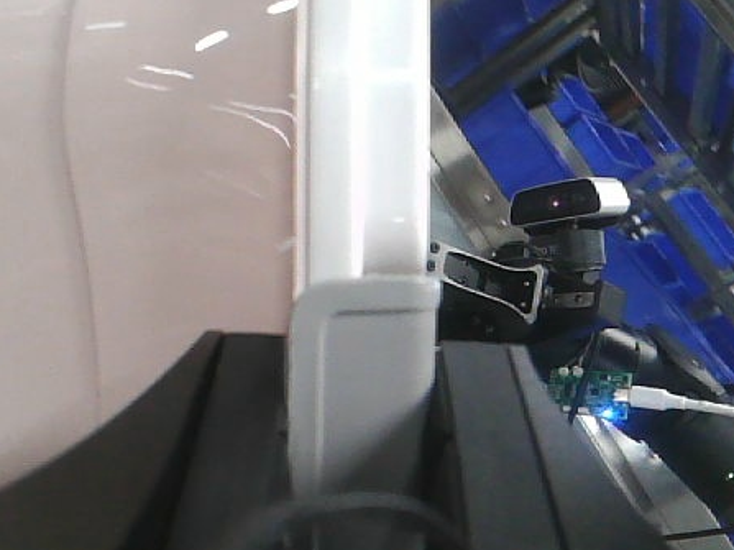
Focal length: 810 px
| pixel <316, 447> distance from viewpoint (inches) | 3.7 |
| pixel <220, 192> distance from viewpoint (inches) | 5.2 |
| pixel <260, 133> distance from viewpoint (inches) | 5.1 |
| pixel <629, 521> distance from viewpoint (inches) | 3.0 |
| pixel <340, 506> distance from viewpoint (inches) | 3.8 |
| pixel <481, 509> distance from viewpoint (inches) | 3.0 |
